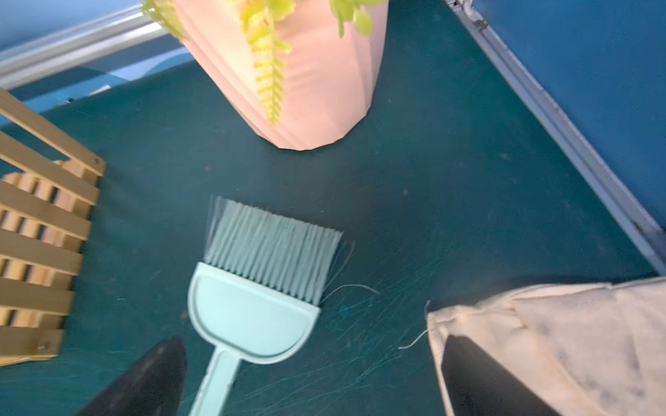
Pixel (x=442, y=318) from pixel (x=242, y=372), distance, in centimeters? 16.2 centimeters
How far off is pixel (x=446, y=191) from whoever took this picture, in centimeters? 27.6 centimeters
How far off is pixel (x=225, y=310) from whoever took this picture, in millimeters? 242 millimeters
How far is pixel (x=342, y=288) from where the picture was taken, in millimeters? 248 millimeters
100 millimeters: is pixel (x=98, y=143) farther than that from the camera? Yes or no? Yes
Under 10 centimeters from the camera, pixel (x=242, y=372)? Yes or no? No
